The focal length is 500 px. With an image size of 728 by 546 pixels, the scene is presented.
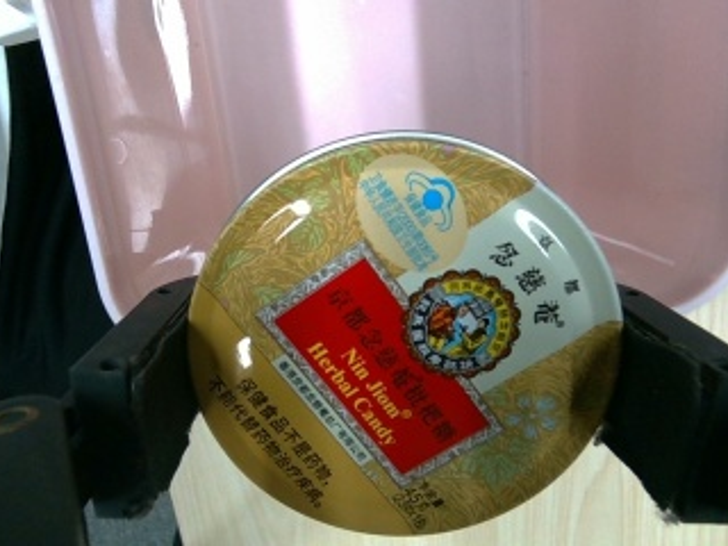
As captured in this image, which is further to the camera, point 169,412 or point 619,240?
point 619,240

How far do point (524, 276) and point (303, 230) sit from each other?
0.031m

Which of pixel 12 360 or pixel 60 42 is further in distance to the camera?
pixel 12 360

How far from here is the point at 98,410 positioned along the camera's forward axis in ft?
0.196

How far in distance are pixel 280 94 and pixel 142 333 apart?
18.0cm

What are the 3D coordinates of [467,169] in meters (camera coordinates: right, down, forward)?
(0.013, -0.013, 0.065)

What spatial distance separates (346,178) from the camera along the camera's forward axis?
0.214ft

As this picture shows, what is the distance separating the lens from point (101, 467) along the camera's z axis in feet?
0.202

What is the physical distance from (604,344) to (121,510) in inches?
2.75

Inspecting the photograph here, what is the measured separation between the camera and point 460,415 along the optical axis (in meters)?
0.073

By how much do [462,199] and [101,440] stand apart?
0.183 ft

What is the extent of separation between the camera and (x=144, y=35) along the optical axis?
21.3 cm

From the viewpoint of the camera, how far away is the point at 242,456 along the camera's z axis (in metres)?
0.077

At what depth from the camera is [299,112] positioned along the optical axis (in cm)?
22.7

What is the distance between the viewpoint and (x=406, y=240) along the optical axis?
67 millimetres

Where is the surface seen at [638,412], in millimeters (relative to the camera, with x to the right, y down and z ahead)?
(40, 20, 73)

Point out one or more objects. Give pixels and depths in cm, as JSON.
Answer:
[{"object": "tin", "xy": [406, 335], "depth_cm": 7.0}, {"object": "pink box", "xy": [342, 103], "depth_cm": 22.7}]

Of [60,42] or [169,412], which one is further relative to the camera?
[60,42]
